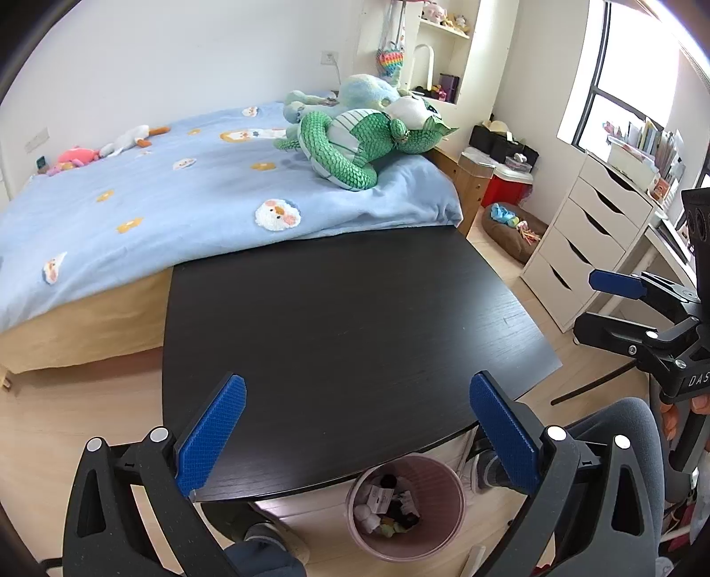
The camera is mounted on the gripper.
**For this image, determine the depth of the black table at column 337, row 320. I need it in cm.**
About 37.7 cm

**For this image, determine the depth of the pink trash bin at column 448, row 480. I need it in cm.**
About 40.1 cm

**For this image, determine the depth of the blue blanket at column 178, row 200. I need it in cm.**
About 48.5 cm

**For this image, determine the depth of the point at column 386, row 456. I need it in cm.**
About 26.1 cm

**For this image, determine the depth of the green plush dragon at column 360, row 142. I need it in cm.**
About 50.7 cm

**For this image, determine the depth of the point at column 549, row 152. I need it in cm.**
About 119.5 cm

